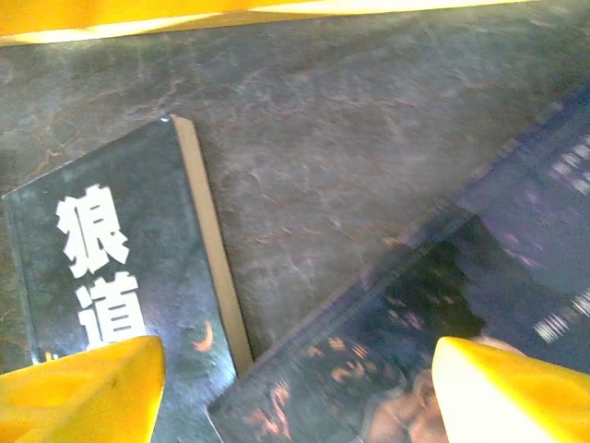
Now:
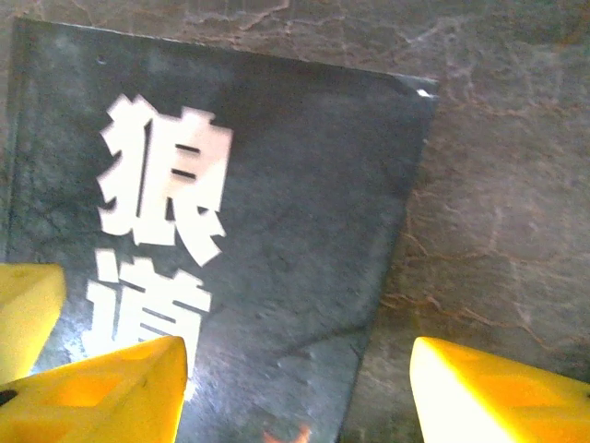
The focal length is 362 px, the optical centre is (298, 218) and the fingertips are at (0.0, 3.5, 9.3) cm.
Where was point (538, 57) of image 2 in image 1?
[298, 79]
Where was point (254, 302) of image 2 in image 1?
[153, 264]
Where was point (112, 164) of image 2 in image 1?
[67, 238]
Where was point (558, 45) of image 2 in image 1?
[305, 70]
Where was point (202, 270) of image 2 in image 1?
[125, 265]
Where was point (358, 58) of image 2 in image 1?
[214, 106]
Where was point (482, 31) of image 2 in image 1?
[268, 74]
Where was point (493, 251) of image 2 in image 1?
[308, 189]
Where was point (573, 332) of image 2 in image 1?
[363, 223]
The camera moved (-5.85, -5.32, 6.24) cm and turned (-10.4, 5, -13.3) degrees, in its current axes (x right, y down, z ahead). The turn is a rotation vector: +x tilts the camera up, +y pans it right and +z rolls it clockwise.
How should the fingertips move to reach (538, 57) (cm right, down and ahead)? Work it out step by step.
Match in image 1: (298, 79)
Lens distortion: small
Without the rotation = (298, 79) rotated by (10.4, -5, 13.3) degrees = (308, -2)
Parallax in x = 308 - 538 = -230 px
Pixels from centre = 308 - 298 = 10 px
Depth = (focal length * move right - pixels from centre * move ahead) / parallax = (362 * (-5.85) - 10 * 6.24) / (-230) = (-2117.7 - 62.4) / (-230) = -2180.1 / (-230) = 9.5 cm
Right of the camera = (x - centre x) * depth / focal length = (538 - 298) * 9.5 / 362 = 6.3 cm
Down from the camera = (y - centre y) * depth / focal length = (57 - 218) * 9.5 / 362 = -4.2 cm
Offset = (right, down, depth) - fingertips = (6.3, -4.2, 9.5) - (0.0, 3.5, 9.3) = (6.3, -7.7, 0.2) cm
Is that point where the fingertips would close? no
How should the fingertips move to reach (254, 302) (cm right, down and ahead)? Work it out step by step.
Match in image 1: (153, 264)
Lens distortion: small
Without the rotation = (153, 264) rotated by (10.4, -5, 13.3) degrees = (115, 159)
Parallax in y = 159 - 302 = -143 px
Pixels from centre = 159 - 218 = -59 px
Depth = (focal length * move down - pixels from centre * move ahead) / parallax = (362 * (-5.32) - (-59) * 6.24) / (-143) = (-1925.84 - (-368.16)) / (-143) = -1557.68 / (-143) = 10.9 cm
Right of the camera = (x - centre x) * depth / focal length = (254 - 298) * 10.9 / 362 = -1.3 cm
Down from the camera = (y - centre y) * depth / focal length = (302 - 218) * 10.9 / 362 = 2.5 cm
Offset = (right, down, depth) - fingertips = (-1.3, 2.5, 10.9) - (0.0, 3.5, 9.3) = (-1.3, -1.0, 1.6) cm
Is that point where the fingertips would close? no
